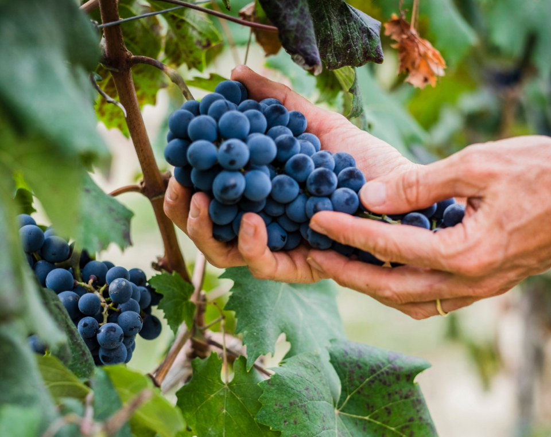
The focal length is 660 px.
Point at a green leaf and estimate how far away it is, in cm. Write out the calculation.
Location: (282, 314)
Endpoints: (228, 301), (343, 329)
Size in the image = sqrt((343 - 228)**2 + (329 - 301)**2) = 118 px
Physical size ~ 8.6 cm
Depth = focal length * physical size / size in the image = 660 * 8.6 / 118 = 48.1 cm
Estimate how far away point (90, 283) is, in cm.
38.2
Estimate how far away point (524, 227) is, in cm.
35.3
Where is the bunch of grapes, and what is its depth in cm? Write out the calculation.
Location: (272, 172)
Endpoints: (169, 126), (454, 225)
Size in the image = sqrt((454 - 169)**2 + (225 - 126)**2) = 302 px
Physical size ~ 15.9 cm
Depth = focal length * physical size / size in the image = 660 * 15.9 / 302 = 34.7 cm
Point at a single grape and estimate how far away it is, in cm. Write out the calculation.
Location: (228, 187)
Endpoints: (220, 202), (237, 171)
Size in the image = sqrt((237 - 220)**2 + (202 - 171)**2) = 35 px
Physical size ~ 1.8 cm
Depth = focal length * physical size / size in the image = 660 * 1.8 / 35 = 33.9 cm
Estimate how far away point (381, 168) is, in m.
0.43
